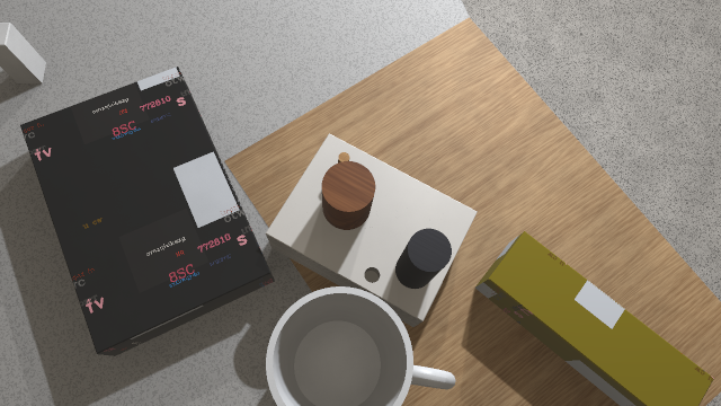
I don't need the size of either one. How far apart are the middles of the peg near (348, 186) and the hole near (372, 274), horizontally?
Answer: 5.2 cm.
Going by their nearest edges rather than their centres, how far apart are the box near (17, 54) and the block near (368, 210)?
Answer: 23.8 cm.
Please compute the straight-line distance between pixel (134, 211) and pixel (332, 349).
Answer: 17.2 cm.
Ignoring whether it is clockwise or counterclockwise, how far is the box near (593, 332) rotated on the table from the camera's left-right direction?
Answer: 40°.
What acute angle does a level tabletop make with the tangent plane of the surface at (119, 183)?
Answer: 0°.
